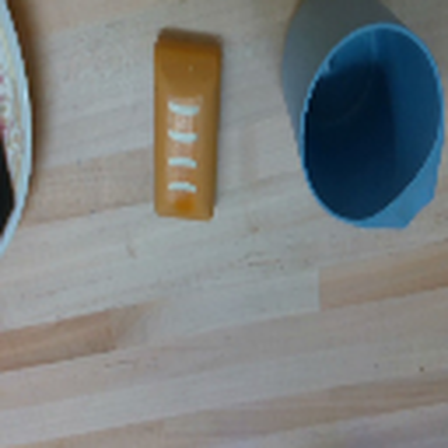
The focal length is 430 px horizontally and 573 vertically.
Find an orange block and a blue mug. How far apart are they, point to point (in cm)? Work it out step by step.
Orange block: pixel (187, 124), depth ≈ 29.6 cm
Blue mug: pixel (365, 127), depth ≈ 29.6 cm
Gap across the image ≈ 12.2 cm
Depth gap = 29.6 − 29.6 = 0.0 cm
Straight-line distance = √(gap across the image² + depth gap²) = √(12.2² + 0.0²) = 12.2 cm
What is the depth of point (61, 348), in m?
0.385
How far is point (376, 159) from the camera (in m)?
0.268
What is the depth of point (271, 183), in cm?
33.6
